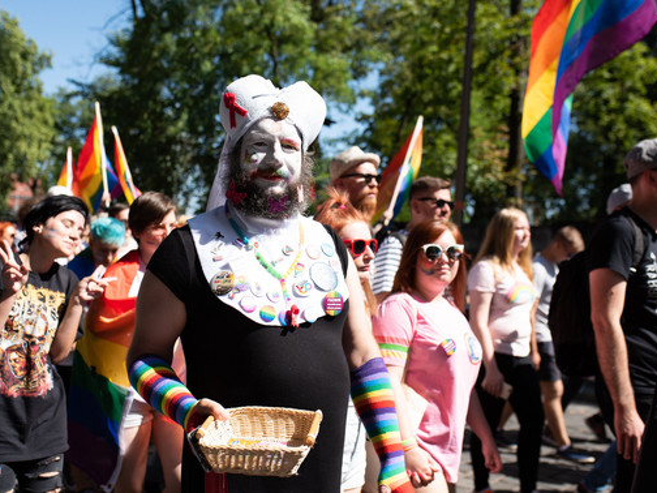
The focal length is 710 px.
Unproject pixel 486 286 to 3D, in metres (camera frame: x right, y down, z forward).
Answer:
(1.12, 0.28, 5.03)

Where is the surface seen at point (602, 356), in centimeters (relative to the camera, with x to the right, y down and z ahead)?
(131, 52, 340)

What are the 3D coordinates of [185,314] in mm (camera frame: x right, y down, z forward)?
(-410, 197, 2026)

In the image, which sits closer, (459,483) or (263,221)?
(263,221)

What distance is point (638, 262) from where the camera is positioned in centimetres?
351

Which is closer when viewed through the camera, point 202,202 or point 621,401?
point 621,401

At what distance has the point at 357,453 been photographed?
303 centimetres

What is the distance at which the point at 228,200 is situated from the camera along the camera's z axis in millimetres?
2229

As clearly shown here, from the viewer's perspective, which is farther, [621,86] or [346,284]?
[621,86]

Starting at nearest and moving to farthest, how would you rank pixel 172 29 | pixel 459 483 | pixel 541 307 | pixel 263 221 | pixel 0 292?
pixel 263 221 → pixel 0 292 → pixel 459 483 → pixel 541 307 → pixel 172 29

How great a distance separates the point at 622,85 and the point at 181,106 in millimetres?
12424

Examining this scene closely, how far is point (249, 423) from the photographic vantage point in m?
1.85

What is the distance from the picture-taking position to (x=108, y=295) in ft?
12.9

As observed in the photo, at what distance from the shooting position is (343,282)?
7.20 feet

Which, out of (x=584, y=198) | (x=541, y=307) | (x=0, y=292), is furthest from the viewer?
(x=584, y=198)

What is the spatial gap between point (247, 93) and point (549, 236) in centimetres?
1228

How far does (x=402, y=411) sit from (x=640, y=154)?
2064 mm

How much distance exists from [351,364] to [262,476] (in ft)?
1.54

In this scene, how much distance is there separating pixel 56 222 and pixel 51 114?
31.4 metres

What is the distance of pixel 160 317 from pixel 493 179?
18.4 m

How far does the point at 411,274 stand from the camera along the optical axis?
11.2 feet

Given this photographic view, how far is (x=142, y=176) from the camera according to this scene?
2029 cm

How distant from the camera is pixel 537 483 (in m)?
5.35
